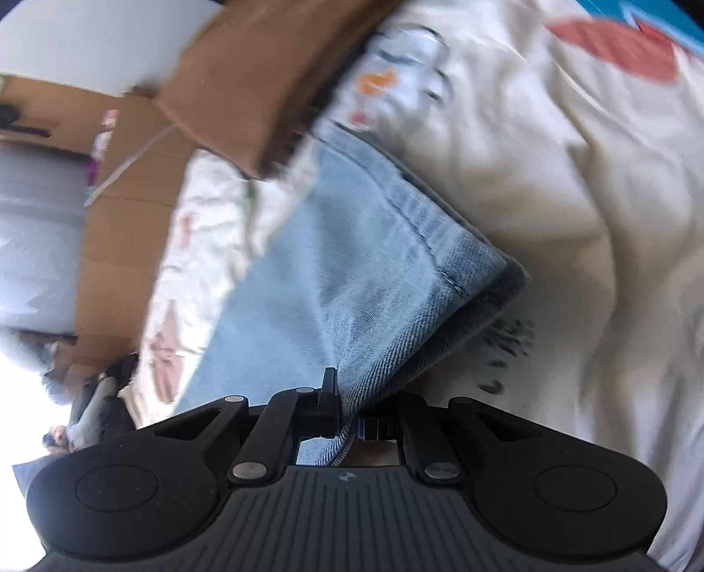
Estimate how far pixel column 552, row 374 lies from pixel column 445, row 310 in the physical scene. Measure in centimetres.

Approximately 8.2cm.

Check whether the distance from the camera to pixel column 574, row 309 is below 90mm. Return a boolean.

False

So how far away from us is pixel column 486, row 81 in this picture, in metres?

Approximately 0.173m.

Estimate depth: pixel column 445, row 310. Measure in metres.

Approximately 0.110m.

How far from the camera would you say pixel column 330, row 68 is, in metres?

Approximately 0.247m.

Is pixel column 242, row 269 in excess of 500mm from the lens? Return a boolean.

False

